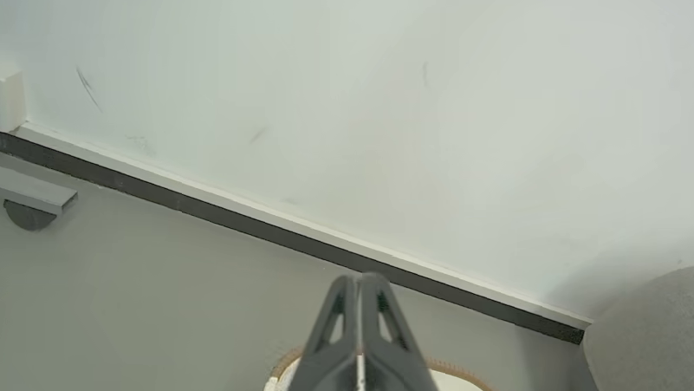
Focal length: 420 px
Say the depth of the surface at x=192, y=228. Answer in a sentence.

Seen from the camera, the surface at x=192, y=228 lies at a depth of 75.1 centimeters.

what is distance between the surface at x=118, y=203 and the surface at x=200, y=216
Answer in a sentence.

The estimated distance from the surface at x=200, y=216 to the surface at x=118, y=203 is 13.9 centimeters.

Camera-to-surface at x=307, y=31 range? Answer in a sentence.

By my estimate, the surface at x=307, y=31 is 60.4 centimeters from the camera.

